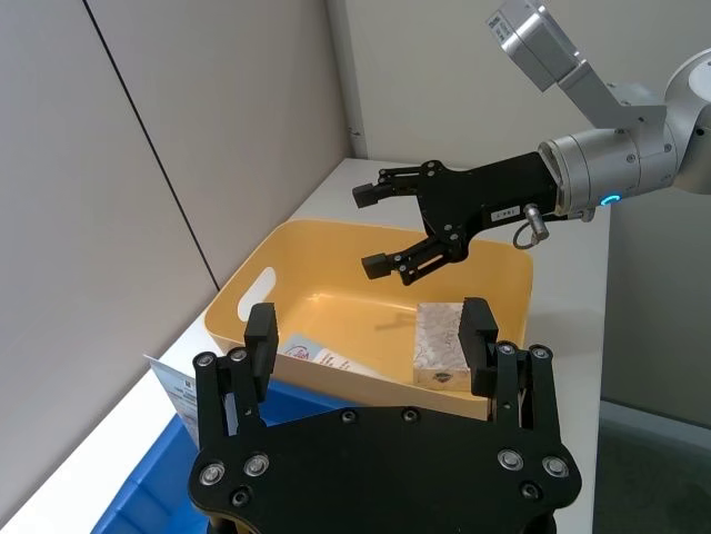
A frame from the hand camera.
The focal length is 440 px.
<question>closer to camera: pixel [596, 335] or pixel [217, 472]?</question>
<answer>Pixel [217, 472] is the nearer one.</answer>
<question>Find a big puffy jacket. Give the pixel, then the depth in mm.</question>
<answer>I can't answer that: there isn't a big puffy jacket in the photo.</answer>
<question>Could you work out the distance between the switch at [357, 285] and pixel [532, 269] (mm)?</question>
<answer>I can't answer that: there isn't a switch in the photo.</answer>
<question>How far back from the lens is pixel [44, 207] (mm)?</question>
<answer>The depth is 399 mm.</answer>
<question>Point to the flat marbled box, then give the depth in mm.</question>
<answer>[439, 346], 472 mm</answer>
